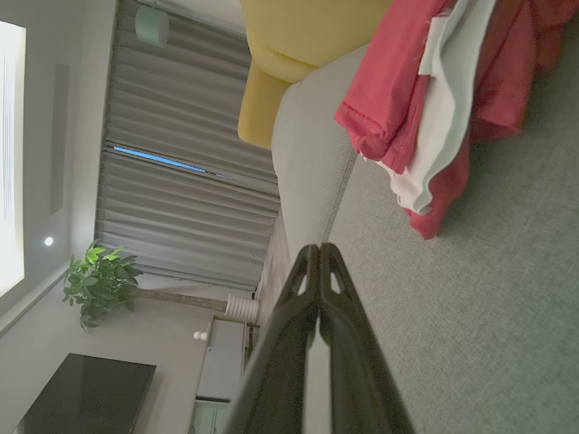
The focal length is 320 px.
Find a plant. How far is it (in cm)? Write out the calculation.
Position in the image: (100, 281)
Edges: (90, 327), (109, 253)
Apparent span = √((109 - 90)² + (327 - 253)²) = 76 px
Physical span ≈ 71.9 cm
Depth = focal length × physical span / apparent span = 320 × 71.9 / 76 = 302.7 cm
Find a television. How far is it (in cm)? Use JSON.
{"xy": [92, 396], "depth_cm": 228.5}
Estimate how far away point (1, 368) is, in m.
2.33
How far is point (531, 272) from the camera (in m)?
0.14
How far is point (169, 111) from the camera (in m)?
3.34
